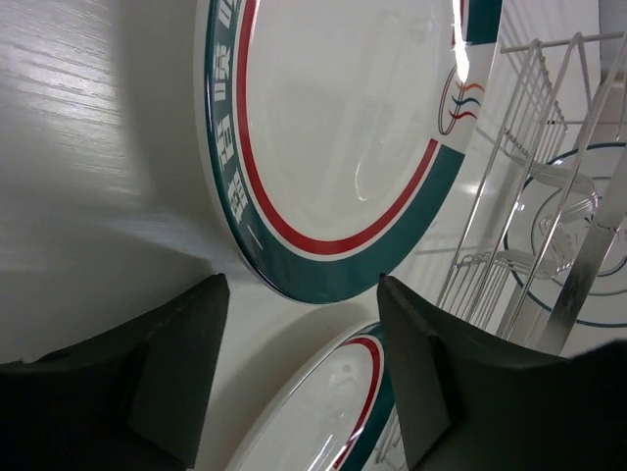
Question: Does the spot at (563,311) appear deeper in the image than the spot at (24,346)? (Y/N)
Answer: Y

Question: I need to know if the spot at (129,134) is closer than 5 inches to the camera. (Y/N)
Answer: Y

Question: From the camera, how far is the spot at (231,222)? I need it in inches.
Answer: 4.5 inches

